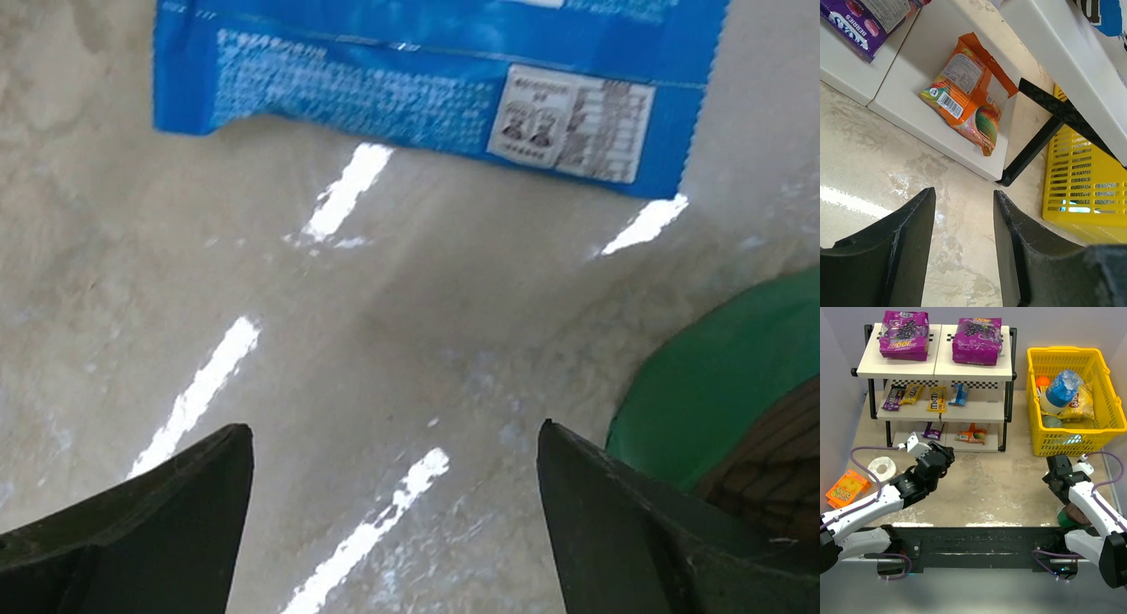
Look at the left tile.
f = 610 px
Measure the sideways offset of the blue bag at (x=434, y=57) from the jaws. Report lengths in cm.
Right: 0.9 centimeters
Still short of the blue bag at (x=434, y=57) after the jaws advance 9.8 centimeters straight ahead?
(A) No (B) Yes
A
